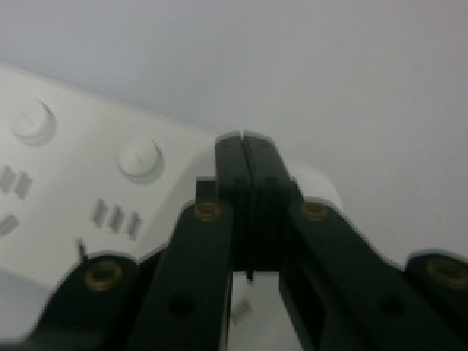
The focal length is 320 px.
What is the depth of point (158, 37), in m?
0.153
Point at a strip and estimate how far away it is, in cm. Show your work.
Pixel: (43, 168)
Endpoints: (6, 271), (68, 86)
Size in the image = sqrt((68 - 6)**2 + (271 - 86)**2) = 195 px
Real size ~ 6.8 cm
Distance = focal length * real size / size in the image = 320 * 6.8 / 195 = 11.2 cm
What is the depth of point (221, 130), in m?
0.146
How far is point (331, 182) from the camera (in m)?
0.142
